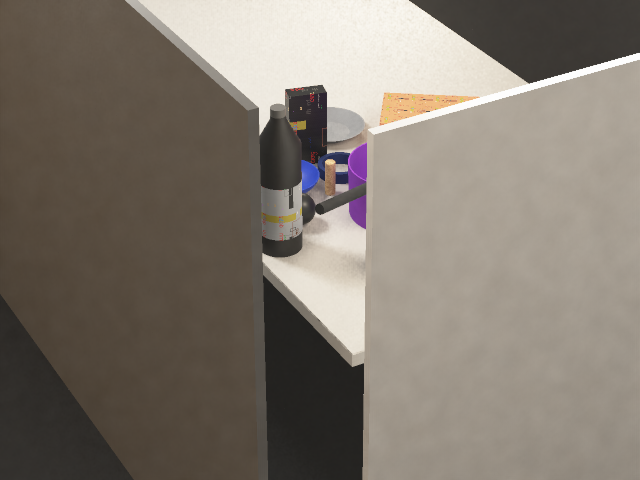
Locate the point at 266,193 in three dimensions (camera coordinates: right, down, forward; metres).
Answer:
(-0.103, -0.090, 3.282)

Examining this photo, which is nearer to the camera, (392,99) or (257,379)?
(257,379)

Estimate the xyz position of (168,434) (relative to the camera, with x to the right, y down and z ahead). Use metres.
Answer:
(-0.311, 0.399, 3.499)

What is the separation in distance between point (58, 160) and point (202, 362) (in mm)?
697

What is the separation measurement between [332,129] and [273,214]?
53.1 centimetres

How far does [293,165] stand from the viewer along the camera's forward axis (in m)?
3.253

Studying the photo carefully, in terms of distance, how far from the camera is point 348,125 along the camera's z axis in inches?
149.25

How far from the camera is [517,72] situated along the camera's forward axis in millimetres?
4000

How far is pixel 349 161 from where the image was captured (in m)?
3.441

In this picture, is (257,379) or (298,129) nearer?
(257,379)

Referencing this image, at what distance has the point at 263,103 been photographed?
3.892 meters

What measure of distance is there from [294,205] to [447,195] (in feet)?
1.577

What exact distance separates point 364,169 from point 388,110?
222 millimetres

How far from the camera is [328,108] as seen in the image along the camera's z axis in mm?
3825

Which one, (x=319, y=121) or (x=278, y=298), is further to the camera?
(x=278, y=298)

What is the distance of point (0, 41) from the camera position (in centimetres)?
379.7

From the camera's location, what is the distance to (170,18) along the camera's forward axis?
14.016 ft

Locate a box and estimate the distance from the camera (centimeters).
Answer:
(308, 119), 359.8 centimeters
